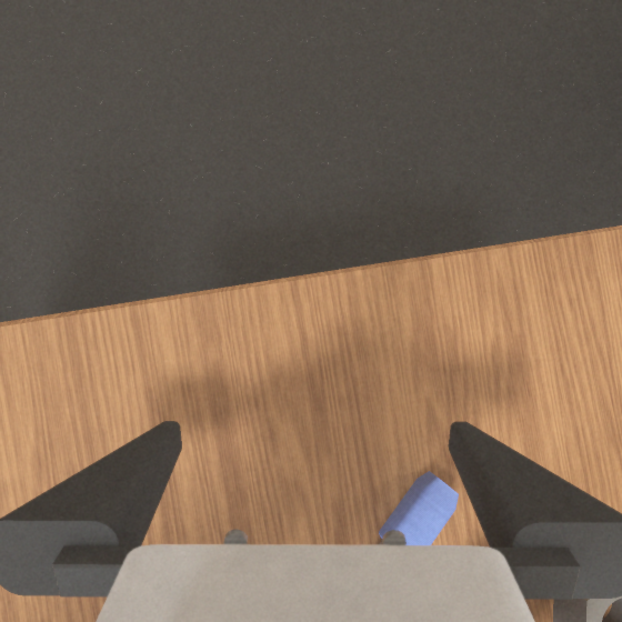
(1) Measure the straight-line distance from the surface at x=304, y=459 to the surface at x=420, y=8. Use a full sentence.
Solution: The vector from the surface at x=304, y=459 to the surface at x=420, y=8 has a length of 132.3 cm.
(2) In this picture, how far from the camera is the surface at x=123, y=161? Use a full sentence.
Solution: From where the picture was taken, the surface at x=123, y=161 is about 103.9 cm away.
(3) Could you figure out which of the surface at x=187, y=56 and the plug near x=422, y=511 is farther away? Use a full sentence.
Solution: Seen from the camera, of the surface at x=187, y=56 and the plug near x=422, y=511 the further one is the surface at x=187, y=56.
